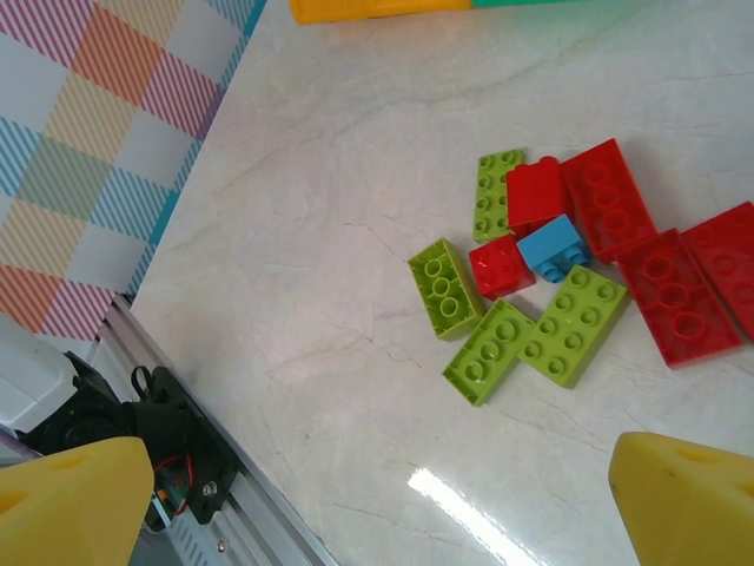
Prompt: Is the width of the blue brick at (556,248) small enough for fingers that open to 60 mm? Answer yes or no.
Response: yes

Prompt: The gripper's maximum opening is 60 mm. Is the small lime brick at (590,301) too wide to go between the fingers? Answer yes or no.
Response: no

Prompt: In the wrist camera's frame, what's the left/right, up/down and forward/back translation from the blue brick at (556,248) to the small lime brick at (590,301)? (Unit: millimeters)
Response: 16 right, 30 down and 7 back

